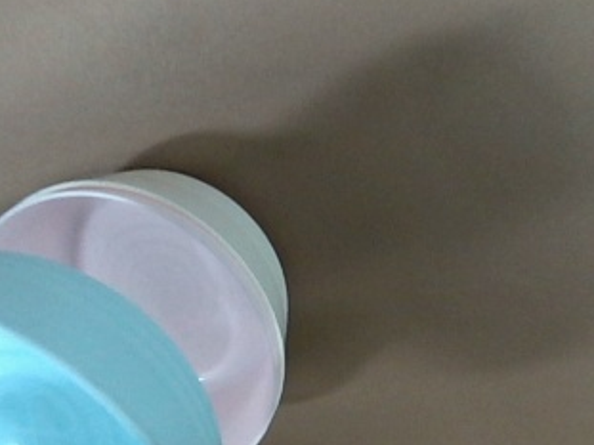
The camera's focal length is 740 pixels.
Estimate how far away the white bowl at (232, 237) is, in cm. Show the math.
Physical size ≈ 10.2 cm
Edges: (59, 183), (283, 377)
Size in pixels = √((283 − 59)² + (377 − 183)²) = 296 px
Depth = focal length × physical size ÷ size in pixels = 740 × 10.2 ÷ 296 = 25.5 cm
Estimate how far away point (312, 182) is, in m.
0.273
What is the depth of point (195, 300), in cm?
26.8
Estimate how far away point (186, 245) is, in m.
0.260
